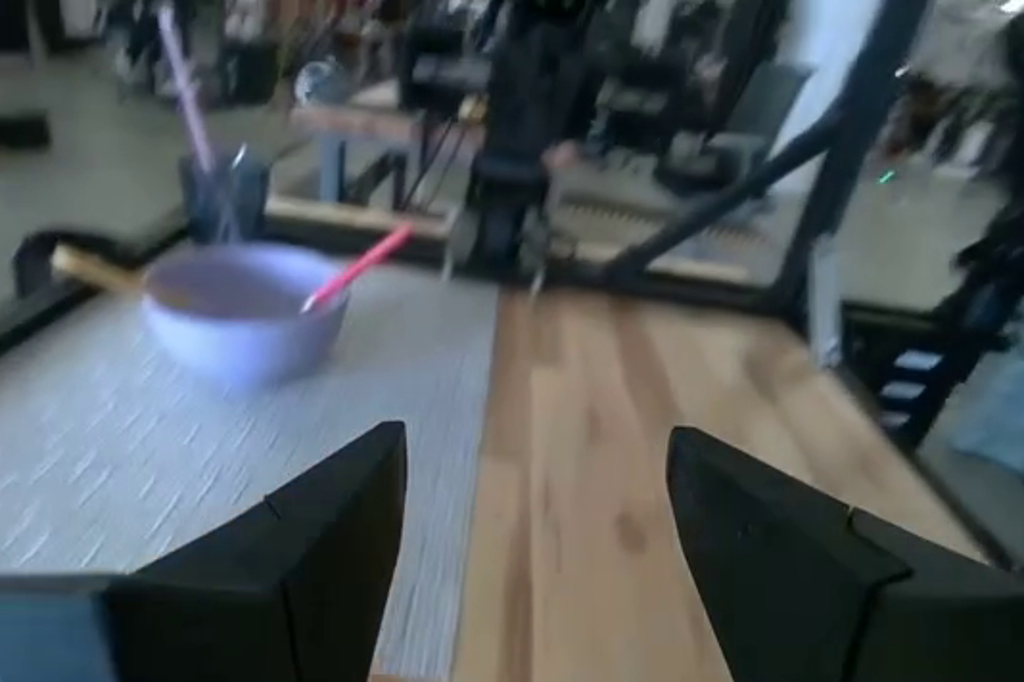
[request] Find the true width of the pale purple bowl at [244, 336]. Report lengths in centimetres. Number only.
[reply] 13.5
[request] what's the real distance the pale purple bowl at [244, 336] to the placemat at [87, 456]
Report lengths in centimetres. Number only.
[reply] 12.1
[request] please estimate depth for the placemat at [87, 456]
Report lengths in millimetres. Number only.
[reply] 388
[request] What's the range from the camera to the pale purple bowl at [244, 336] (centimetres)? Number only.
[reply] 41.6
